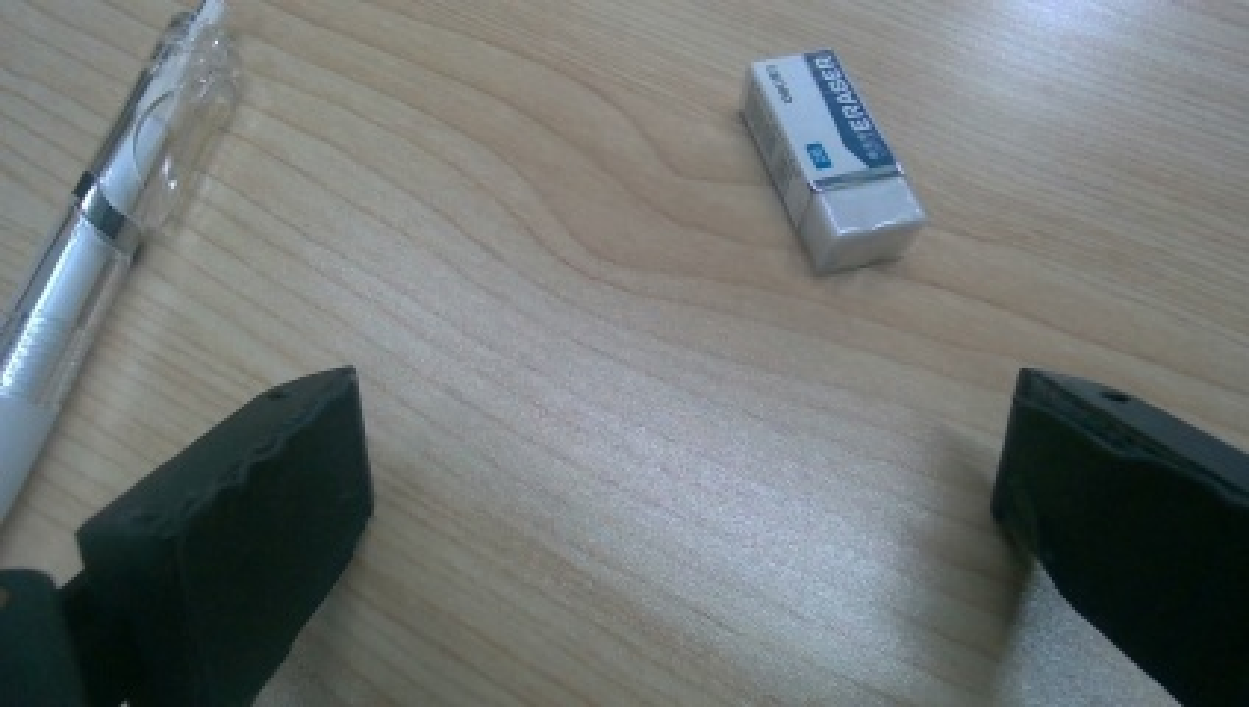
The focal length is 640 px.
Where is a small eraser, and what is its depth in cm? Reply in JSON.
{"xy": [835, 169], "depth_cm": 11.1}
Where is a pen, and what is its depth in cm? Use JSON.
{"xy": [181, 104], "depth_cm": 12.6}
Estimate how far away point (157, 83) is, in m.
0.126
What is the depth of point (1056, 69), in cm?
13.8
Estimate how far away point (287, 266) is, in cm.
11.6
